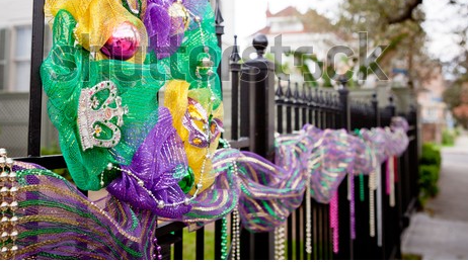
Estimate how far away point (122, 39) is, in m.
1.06
